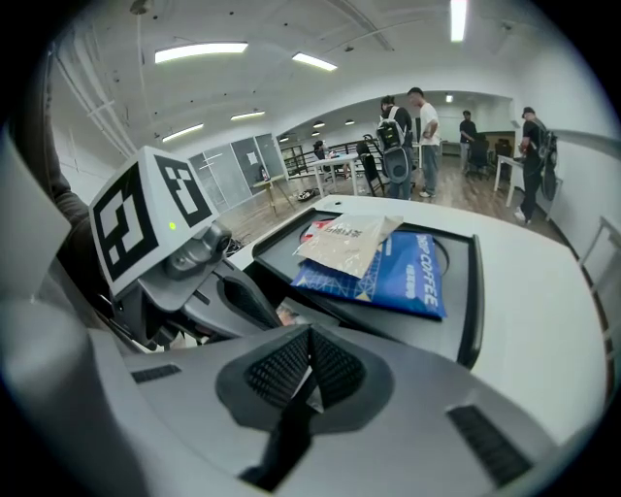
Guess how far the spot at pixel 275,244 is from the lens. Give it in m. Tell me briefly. About 0.207 meters from the camera.
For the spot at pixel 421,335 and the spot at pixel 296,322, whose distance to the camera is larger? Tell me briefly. The spot at pixel 296,322, by depth.
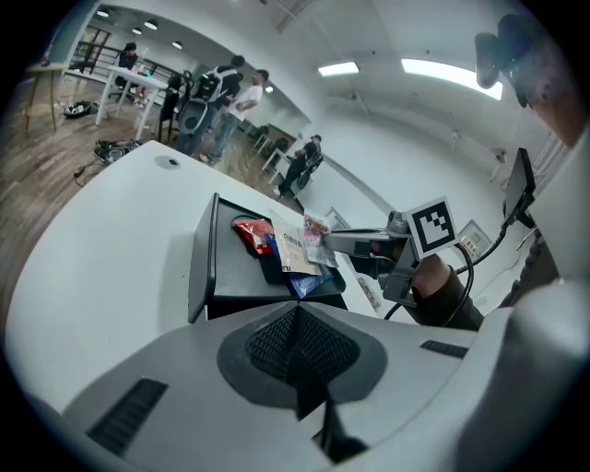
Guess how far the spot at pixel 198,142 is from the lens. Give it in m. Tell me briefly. About 1.525 meters from the camera.
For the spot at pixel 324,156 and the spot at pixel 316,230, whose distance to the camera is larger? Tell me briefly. The spot at pixel 324,156, by depth.
